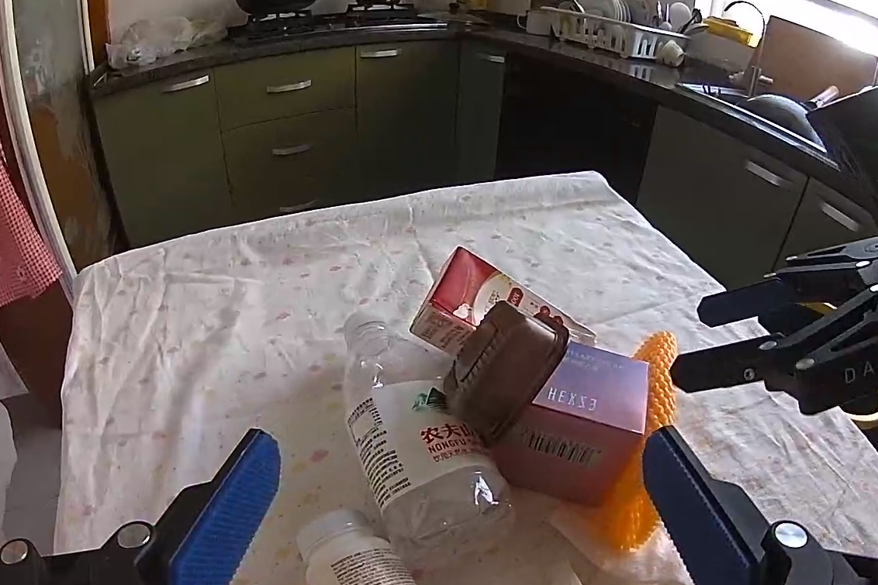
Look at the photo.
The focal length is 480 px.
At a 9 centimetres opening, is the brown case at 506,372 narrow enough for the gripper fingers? yes
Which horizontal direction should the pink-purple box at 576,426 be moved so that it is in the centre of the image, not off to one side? left
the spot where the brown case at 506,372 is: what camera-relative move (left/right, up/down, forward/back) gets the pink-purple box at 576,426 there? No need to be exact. 3 centimetres to the left, 3 centimetres up and 0 centimetres back
